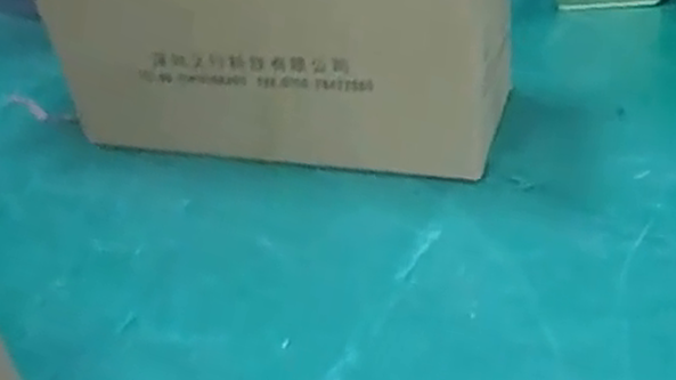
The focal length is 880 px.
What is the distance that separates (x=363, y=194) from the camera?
149.6 cm

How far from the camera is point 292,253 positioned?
1392 mm

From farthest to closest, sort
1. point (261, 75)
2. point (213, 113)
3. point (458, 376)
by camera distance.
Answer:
point (213, 113) → point (261, 75) → point (458, 376)

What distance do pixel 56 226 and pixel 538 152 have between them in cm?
82.6

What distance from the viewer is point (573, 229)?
136.4cm

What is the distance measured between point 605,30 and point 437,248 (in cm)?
73.6

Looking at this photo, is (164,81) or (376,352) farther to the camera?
(164,81)

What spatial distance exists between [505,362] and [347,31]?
0.669 m

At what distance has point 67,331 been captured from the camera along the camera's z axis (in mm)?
1305

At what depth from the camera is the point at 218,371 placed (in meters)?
1.222

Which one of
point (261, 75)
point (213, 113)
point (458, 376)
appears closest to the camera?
point (458, 376)

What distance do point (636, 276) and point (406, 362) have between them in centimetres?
36.7

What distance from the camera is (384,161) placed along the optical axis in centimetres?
154.0

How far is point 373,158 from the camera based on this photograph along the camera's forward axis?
5.104 feet

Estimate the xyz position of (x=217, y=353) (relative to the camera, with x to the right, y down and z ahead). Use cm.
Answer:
(-16.8, 22.9, 124.8)

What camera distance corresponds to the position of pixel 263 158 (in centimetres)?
161.0

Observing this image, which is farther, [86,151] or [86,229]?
[86,151]

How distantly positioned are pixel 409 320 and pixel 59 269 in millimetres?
559

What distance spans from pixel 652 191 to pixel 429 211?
1.196ft

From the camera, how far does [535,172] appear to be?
1.475m

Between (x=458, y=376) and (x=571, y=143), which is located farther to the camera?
(x=571, y=143)

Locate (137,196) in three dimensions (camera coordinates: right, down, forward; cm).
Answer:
(-34.7, 1.1, 154.7)

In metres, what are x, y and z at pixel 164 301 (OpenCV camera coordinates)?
(-0.258, 0.167, 1.332)
